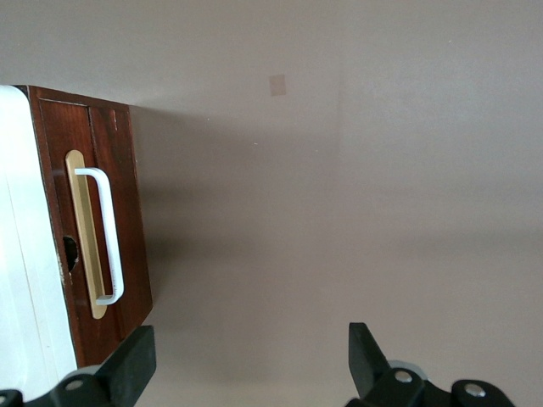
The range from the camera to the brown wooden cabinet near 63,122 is 36 cm.
